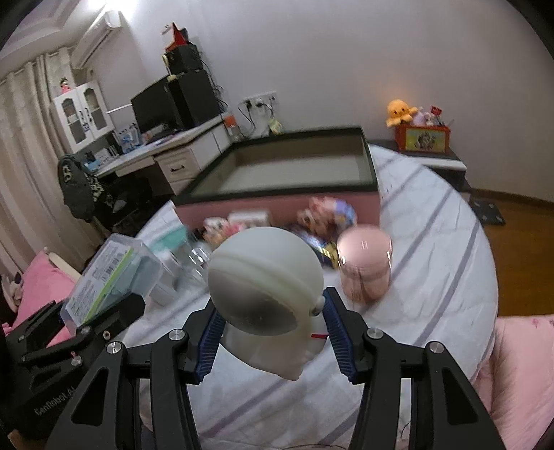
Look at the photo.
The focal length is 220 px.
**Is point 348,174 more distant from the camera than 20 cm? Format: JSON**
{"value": true}

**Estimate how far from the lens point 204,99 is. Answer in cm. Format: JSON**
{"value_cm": 123.5}

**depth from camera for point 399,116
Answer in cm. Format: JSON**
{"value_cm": 98.7}

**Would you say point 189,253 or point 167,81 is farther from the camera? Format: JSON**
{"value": "point 167,81"}

